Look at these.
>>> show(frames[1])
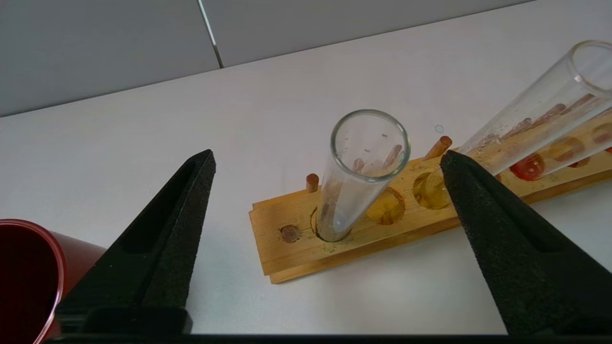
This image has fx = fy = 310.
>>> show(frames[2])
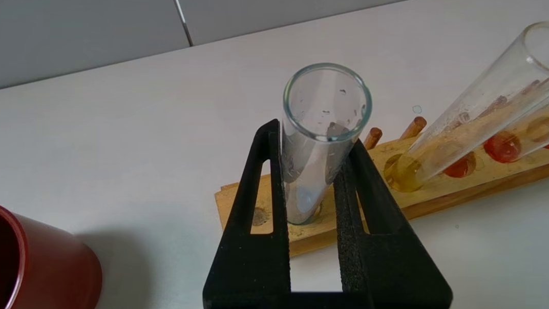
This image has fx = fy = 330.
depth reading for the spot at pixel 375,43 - 33 cm.
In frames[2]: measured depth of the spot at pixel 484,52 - 33 cm.
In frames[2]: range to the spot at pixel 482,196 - 26 cm.
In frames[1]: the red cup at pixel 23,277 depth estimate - 20 cm.
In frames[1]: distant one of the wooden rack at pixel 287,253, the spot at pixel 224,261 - The spot at pixel 224,261.
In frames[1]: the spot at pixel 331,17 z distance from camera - 31 cm.
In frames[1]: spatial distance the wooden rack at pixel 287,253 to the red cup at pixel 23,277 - 18 cm.
